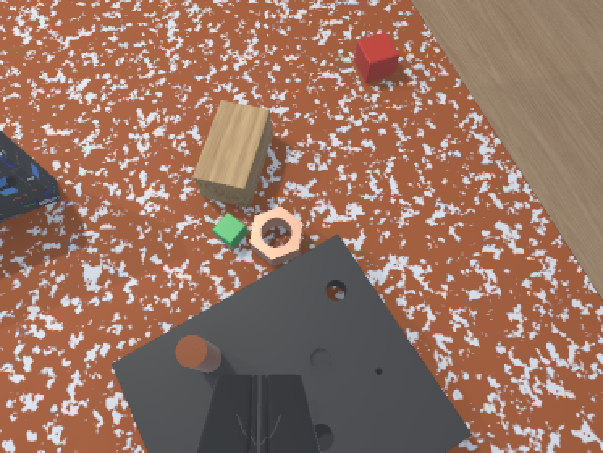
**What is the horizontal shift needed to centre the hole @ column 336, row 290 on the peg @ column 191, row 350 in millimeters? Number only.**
104

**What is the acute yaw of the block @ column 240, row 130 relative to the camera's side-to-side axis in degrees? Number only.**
76

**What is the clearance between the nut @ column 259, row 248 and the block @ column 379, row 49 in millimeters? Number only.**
152

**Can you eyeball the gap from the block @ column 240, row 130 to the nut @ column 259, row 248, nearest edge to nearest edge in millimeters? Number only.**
17

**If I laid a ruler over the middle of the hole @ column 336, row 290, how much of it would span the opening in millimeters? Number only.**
16

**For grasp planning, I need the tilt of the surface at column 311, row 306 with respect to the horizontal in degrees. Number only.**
0

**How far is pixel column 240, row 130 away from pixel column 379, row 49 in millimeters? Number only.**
148

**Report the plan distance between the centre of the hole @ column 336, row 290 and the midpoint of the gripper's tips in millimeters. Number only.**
83

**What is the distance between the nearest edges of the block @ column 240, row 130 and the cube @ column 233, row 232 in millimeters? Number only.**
14

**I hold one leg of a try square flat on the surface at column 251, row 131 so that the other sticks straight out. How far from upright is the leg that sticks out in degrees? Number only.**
1

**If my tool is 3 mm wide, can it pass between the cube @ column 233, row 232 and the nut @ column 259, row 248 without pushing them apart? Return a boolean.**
True

